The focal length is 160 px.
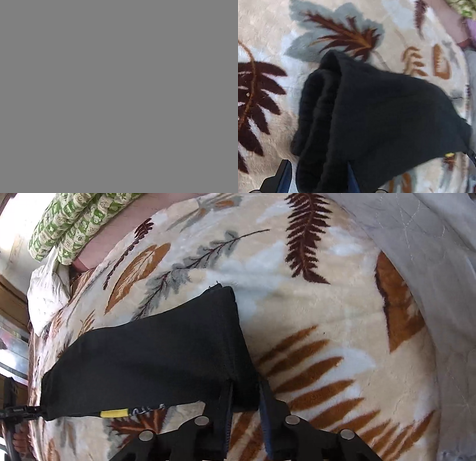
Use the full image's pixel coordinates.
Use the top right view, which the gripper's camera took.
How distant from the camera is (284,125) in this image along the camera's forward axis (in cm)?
12.0

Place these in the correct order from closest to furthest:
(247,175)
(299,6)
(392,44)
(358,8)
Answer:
(247,175) < (299,6) < (358,8) < (392,44)

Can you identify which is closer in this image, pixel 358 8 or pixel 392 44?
pixel 358 8

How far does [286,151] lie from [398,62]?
0.689ft

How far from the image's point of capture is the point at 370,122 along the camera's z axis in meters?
0.134

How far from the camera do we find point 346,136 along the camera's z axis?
0.118m

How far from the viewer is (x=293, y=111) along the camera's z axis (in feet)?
0.418

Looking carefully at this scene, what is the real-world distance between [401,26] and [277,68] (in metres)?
0.260

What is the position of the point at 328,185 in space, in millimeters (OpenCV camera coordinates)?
(-19, 67, 107)

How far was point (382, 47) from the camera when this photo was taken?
234mm

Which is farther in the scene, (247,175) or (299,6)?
(299,6)

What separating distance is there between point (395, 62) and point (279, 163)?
0.211 metres

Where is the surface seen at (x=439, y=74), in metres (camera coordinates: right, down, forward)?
(0.210, -0.061, 0.367)

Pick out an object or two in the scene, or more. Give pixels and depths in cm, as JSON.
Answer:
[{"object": "black pants", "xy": [378, 117], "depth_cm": 14.0}]

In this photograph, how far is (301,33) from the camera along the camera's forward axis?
15.2 cm

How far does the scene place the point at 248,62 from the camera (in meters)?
0.109

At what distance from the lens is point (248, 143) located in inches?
3.80

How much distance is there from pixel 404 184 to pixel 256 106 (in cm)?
22.5
